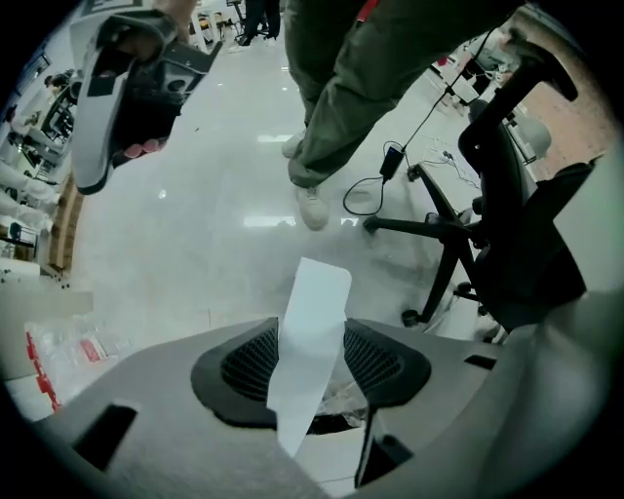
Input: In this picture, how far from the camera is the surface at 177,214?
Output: Roughly 47.6 cm
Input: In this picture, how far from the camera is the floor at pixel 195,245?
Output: Roughly 46.1 cm
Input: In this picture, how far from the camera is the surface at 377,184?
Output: Roughly 49.9 cm
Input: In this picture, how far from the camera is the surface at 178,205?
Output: Roughly 48.1 cm
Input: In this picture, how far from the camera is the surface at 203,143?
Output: Roughly 51.6 cm
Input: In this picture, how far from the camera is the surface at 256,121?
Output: Roughly 52.9 cm
